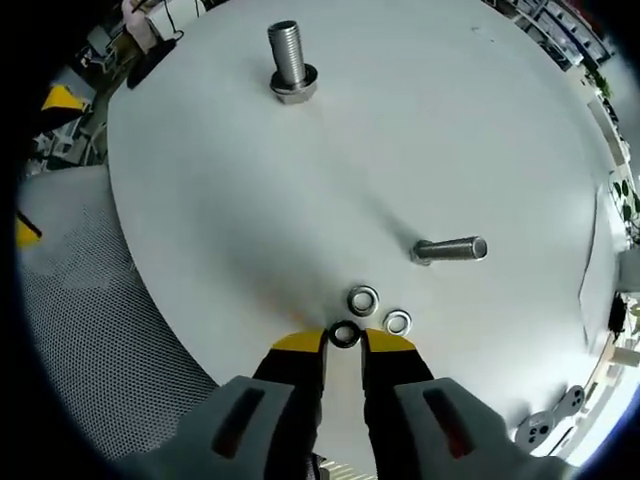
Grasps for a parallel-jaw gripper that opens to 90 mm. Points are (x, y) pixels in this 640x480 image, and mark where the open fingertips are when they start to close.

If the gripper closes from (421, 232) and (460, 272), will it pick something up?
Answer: Yes

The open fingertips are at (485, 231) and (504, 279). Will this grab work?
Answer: No

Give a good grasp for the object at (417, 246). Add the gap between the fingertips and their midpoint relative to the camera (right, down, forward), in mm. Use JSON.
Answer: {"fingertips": [[433, 225], [450, 275]], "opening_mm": 28, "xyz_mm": [54, 6, 97]}

